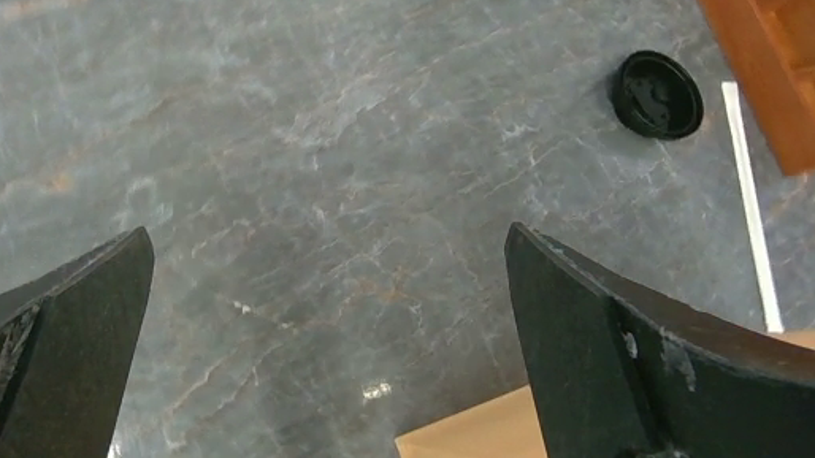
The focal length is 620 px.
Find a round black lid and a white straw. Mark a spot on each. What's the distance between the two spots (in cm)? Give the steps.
Round black lid: at (655, 92), depth ≈ 58.5 cm
White straw: at (752, 200), depth ≈ 57.5 cm
Offset in the image plane ≈ 13.3 cm
Depth offset = 58.5 − 57.5 = 1.0 cm
Total distance = √(offset in the image plane² + depth offset²) = √(13.3² + 1.0²) = 13.3 cm
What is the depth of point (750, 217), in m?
0.57
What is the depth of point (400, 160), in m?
0.51
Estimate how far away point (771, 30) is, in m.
0.65
